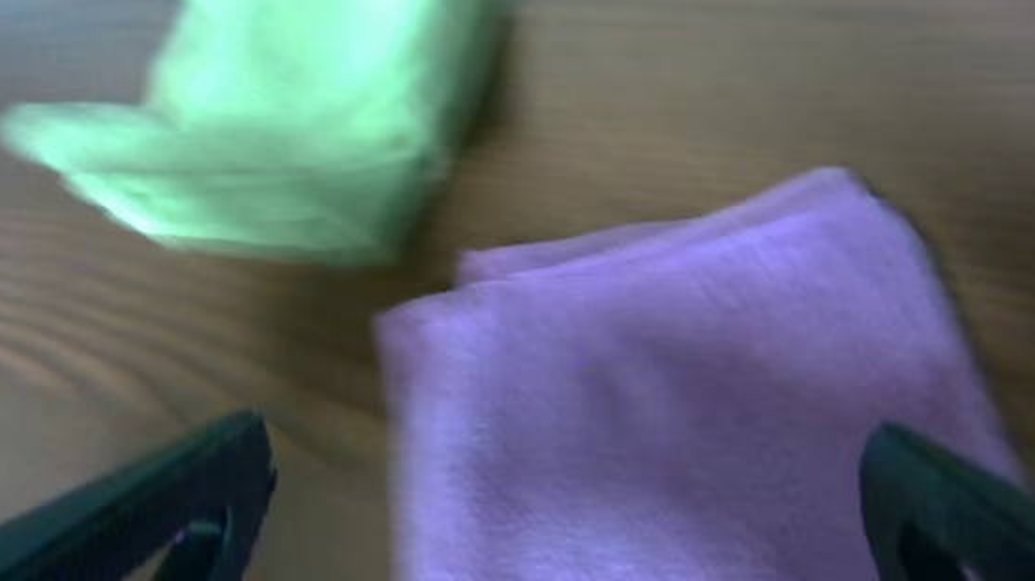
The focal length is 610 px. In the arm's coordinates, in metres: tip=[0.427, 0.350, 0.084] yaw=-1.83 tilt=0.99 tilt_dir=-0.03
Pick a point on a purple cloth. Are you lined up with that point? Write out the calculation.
Purple cloth: pixel (655, 375)
Where the gripper would land if lowered vertically: (663, 518)
Offset right in the image ≈ 0.001 m
Offset up in the image ≈ 0.040 m
Image right, in the arm's axes = (cos(yaw), sin(yaw)) = (cos(-1.83), sin(-1.83)) = (-0.256, -0.967)
Image up, in the arm's axes = (-sin(yaw), cos(yaw)) = (0.967, -0.256)
Move = offset right * image right + offset up * image up = 0.001 * (-0.256, -0.967) + 0.040 * (0.967, -0.256) = (0.038, -0.011) m
New position = tip + move = (0.427, 0.350) + (0.038, -0.011) = (0.465, 0.339) m
Length of the move = sqrt(0.038^2 + (-0.011)^2) = 0.040 m
Lined up (within 0.02 m)? 0.040 >= 0.02, so no
